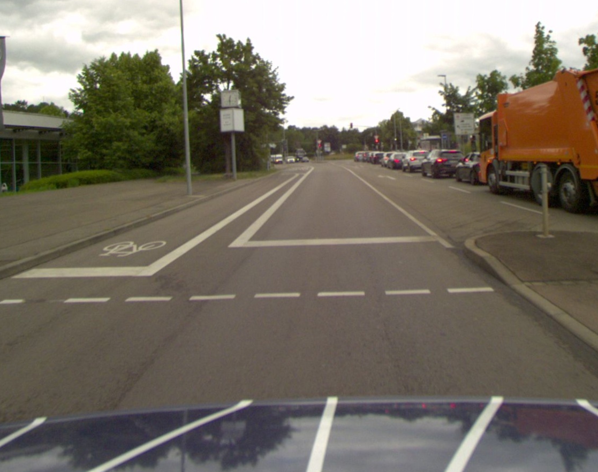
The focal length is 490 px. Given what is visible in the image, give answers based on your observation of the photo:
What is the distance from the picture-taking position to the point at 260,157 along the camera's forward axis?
40282 millimetres

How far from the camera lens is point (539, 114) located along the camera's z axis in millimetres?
12052

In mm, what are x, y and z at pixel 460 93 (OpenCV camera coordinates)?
(13767, -11975, 39105)

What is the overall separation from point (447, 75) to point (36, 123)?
33.7m

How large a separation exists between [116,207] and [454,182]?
15.5m

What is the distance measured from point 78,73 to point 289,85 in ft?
64.0

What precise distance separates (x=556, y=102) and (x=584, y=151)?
6.35ft

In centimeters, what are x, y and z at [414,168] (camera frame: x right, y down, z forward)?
(814, -478, 3336)

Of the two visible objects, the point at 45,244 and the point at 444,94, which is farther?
the point at 444,94

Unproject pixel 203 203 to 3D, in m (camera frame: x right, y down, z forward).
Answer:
(-3.16, -1.15, 16.72)

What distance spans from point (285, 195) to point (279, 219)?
6653mm

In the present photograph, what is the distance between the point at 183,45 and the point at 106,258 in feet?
37.5

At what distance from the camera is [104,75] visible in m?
35.4

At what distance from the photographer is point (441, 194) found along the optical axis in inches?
701

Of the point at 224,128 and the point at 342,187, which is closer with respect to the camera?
the point at 342,187

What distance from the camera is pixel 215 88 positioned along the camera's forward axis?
32.1 metres

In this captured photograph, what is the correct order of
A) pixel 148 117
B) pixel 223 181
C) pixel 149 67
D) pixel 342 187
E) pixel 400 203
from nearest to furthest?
pixel 400 203 < pixel 342 187 < pixel 223 181 < pixel 148 117 < pixel 149 67

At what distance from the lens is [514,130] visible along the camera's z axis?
13814 mm

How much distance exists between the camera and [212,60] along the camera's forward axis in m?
34.6

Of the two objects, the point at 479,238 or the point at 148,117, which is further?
the point at 148,117

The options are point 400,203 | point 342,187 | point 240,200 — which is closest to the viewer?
point 400,203

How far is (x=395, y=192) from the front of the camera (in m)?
19.5

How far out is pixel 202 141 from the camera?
38.8 metres
